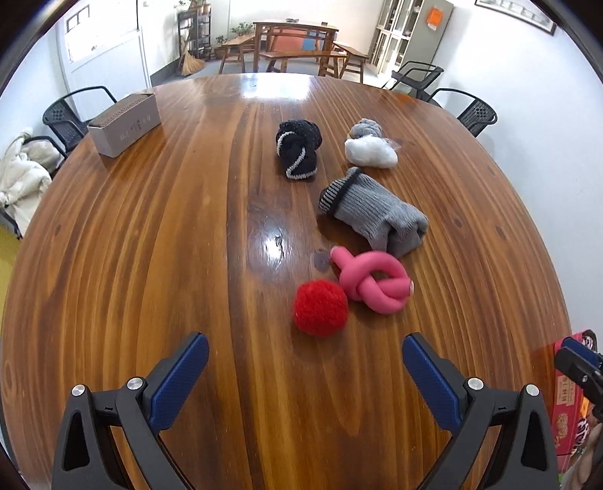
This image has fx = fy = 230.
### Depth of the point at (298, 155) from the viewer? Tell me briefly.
Looking through the camera, the point at (298, 155) is about 9.5 inches away.

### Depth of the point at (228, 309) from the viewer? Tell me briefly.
Looking through the camera, the point at (228, 309) is about 6.7 inches away.

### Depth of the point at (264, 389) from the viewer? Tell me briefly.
Looking through the camera, the point at (264, 389) is about 5.5 inches away.

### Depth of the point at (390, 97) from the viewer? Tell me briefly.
Looking through the camera, the point at (390, 97) is about 19.0 inches away.

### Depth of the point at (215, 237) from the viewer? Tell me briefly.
Looking through the camera, the point at (215, 237) is about 7.9 inches away.

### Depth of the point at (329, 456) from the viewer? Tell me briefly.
Looking through the camera, the point at (329, 456) is about 4.6 inches away.

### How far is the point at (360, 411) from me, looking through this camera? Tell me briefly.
Seen from the camera, the point at (360, 411) lies at a depth of 5.4 inches.

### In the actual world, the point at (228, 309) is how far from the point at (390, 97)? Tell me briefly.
The distance of the point at (228, 309) from the point at (390, 97) is about 23.7 inches.

